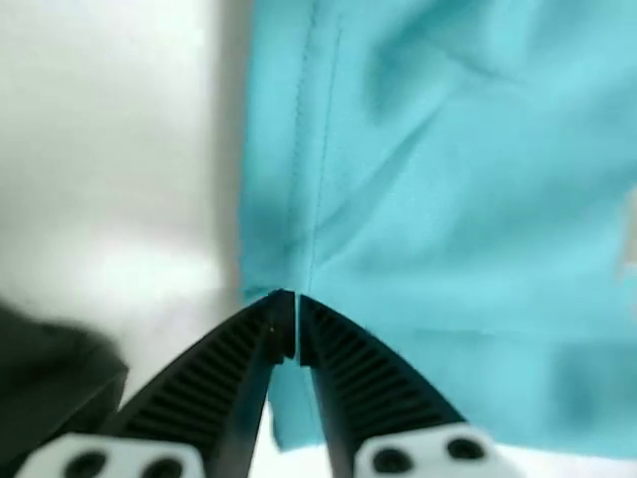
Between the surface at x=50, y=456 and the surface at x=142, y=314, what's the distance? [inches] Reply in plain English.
approx 3.4 in
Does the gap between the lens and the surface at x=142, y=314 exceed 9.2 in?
no
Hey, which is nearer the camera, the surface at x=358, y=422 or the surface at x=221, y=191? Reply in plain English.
The surface at x=358, y=422, I think.
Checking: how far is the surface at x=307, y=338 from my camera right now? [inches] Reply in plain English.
Close to 4.5 in.
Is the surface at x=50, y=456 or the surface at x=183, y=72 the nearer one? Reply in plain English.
The surface at x=50, y=456 is closest.
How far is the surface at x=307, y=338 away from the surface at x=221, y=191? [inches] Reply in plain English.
About 2.4 in, straight-line.
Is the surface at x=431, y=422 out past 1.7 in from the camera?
yes
